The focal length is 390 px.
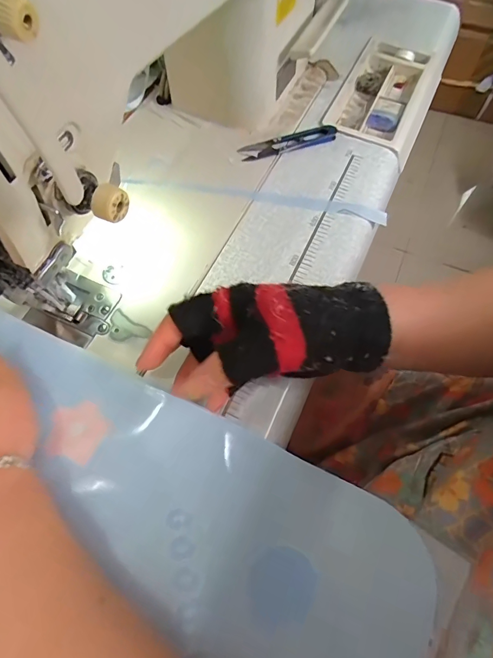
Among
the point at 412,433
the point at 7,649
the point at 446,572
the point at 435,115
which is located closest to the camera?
the point at 7,649

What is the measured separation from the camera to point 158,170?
1.303ft

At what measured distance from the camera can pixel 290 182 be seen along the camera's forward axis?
15.26 inches

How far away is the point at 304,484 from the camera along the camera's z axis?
27.9cm

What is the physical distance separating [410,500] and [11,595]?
0.318 metres

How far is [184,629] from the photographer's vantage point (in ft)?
0.753

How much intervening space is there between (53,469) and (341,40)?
602mm

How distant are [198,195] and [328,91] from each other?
210 mm

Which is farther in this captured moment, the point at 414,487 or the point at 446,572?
the point at 414,487

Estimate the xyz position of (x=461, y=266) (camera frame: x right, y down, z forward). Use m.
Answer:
(0.695, -0.202, 1.261)

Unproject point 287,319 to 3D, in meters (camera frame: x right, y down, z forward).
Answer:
(0.023, -0.005, 0.220)

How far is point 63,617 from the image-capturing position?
0.205 m

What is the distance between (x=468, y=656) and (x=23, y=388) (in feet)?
0.963

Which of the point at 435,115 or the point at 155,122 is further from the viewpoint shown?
the point at 435,115

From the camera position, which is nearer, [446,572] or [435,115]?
[446,572]

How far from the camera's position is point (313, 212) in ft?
1.233

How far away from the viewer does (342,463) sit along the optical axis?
0.448m

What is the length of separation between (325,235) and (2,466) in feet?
1.001

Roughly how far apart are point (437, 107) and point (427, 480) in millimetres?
1509

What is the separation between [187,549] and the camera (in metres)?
0.245

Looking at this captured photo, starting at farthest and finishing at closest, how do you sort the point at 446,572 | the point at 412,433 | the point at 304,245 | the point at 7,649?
the point at 412,433 > the point at 304,245 > the point at 446,572 > the point at 7,649

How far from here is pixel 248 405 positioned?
0.292m

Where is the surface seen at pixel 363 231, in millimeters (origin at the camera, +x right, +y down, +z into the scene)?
(113, -94, 377)
